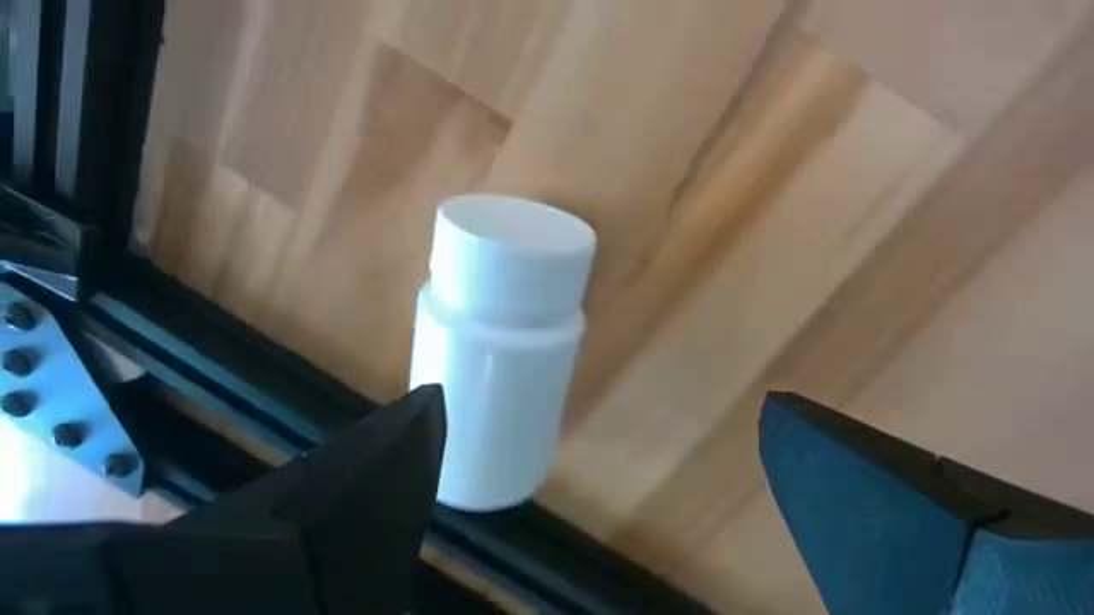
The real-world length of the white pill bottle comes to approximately 78 millimeters.
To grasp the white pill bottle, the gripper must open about 37 millimeters.
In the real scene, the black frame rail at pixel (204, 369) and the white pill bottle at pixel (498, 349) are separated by 107 millimeters, point to point.
